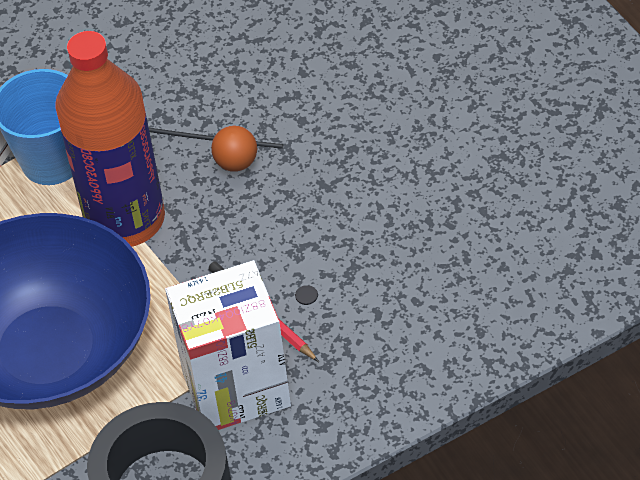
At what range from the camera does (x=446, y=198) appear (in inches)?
70.16

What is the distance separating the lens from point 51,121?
6.007ft

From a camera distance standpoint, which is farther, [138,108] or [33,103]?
[33,103]

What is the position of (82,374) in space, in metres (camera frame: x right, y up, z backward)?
(-0.192, -0.109, -1.686)

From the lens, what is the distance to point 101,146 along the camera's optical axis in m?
1.662

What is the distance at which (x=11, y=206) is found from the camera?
1.804 meters

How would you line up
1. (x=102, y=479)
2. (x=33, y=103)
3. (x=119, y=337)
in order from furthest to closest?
(x=33, y=103) → (x=119, y=337) → (x=102, y=479)

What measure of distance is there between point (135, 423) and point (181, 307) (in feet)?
0.332

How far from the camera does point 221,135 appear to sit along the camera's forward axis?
1791 mm

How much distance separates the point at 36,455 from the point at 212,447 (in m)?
0.155

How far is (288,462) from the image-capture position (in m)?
1.633

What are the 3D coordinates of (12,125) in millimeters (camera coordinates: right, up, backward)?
(-266, 99, -1806)

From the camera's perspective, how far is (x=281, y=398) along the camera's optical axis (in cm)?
164.7

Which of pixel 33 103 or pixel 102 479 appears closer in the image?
pixel 102 479

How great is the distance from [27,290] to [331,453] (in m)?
0.299

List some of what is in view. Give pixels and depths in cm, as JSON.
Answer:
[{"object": "ball", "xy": [234, 148], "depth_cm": 178.5}, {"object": "box", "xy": [229, 345], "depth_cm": 156.9}]

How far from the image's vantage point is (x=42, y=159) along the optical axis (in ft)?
5.833

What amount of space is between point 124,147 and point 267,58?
0.263 meters
